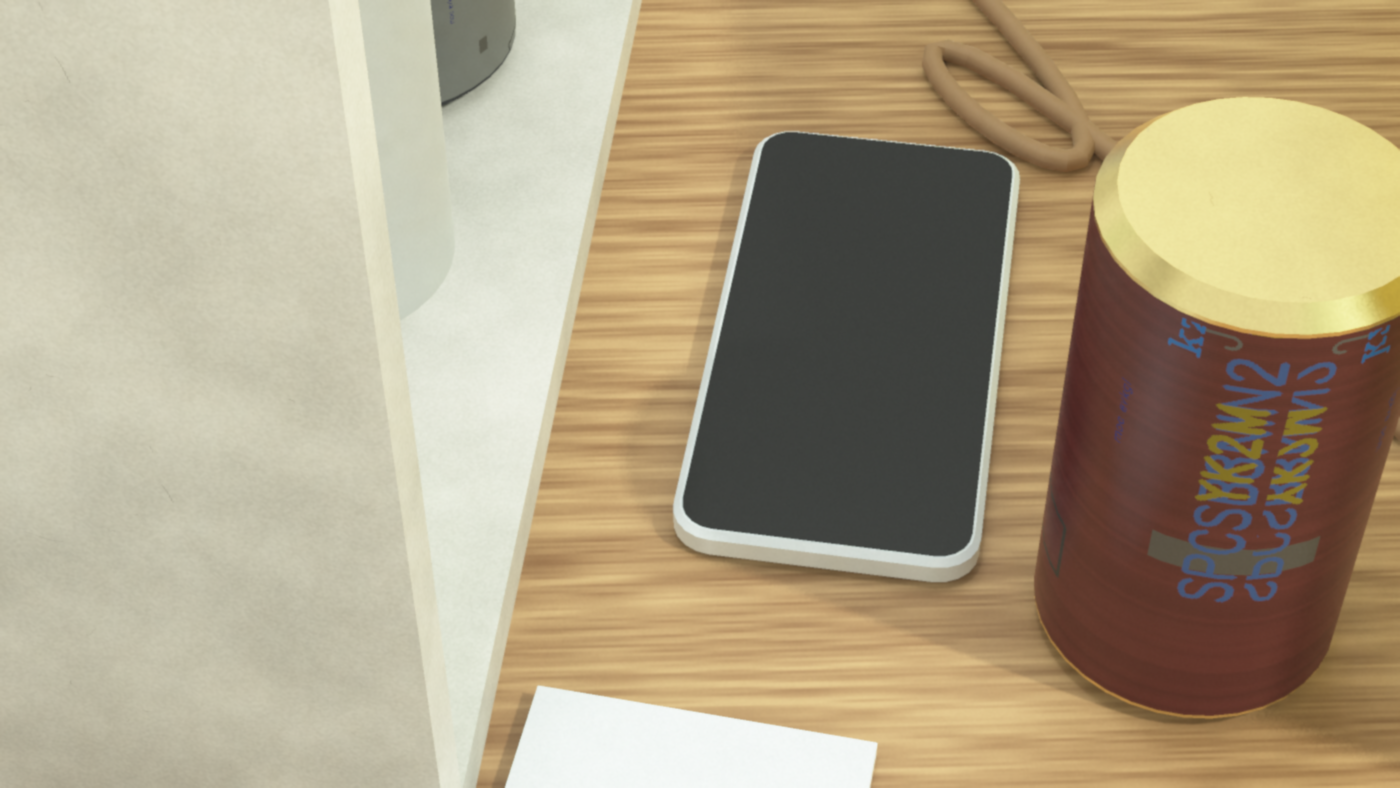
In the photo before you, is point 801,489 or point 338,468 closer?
point 338,468

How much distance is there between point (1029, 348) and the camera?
584 mm

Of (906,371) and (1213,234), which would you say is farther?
(906,371)

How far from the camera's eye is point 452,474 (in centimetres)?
53.7

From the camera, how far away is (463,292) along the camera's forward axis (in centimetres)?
57.9

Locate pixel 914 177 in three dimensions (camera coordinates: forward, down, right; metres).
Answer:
(0.617, -0.057, 0.056)

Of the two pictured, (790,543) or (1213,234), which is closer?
(1213,234)

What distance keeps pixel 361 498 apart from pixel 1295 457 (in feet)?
0.576

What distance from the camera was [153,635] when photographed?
0.424 metres

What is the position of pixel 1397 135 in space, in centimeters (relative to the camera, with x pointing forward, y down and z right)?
(64.1, -7.0, 19.0)

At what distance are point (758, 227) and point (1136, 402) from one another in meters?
0.176

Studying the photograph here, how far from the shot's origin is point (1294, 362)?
0.424 m

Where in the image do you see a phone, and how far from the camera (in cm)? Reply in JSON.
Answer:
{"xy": [854, 360], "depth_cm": 57.0}

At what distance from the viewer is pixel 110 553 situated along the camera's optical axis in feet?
1.340

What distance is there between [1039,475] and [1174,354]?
0.413 feet

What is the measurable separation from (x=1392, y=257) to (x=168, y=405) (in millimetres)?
218

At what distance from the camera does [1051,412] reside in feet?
1.866

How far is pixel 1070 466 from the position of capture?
1.573 feet
